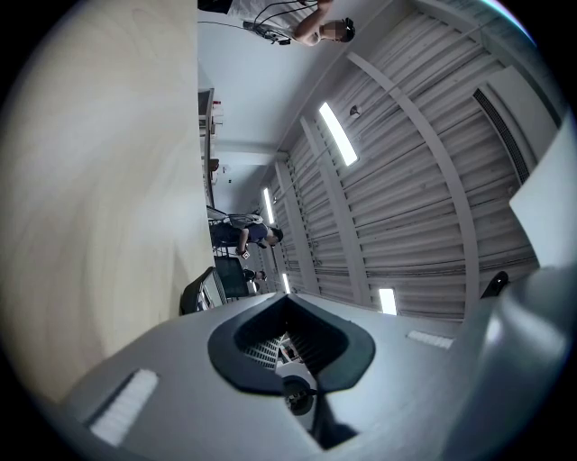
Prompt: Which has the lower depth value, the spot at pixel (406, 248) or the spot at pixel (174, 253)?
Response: the spot at pixel (174, 253)

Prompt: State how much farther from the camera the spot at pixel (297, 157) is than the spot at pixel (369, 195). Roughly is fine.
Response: 1.6 meters

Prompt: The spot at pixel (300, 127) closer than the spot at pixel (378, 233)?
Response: no

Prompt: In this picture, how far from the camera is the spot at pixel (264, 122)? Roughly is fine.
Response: 2.8 meters

